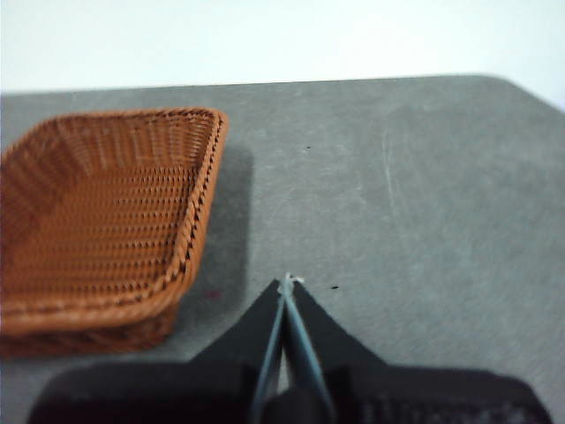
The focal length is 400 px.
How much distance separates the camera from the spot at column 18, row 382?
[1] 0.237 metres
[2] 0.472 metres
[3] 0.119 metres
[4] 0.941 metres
1
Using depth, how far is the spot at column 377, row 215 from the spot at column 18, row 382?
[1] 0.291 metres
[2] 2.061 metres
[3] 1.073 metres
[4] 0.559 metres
1
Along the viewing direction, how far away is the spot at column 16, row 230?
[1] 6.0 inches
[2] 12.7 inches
2
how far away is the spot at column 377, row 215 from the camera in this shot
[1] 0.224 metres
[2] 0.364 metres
2
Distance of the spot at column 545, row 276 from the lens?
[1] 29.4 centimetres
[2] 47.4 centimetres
1
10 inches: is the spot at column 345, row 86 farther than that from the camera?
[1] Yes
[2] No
1
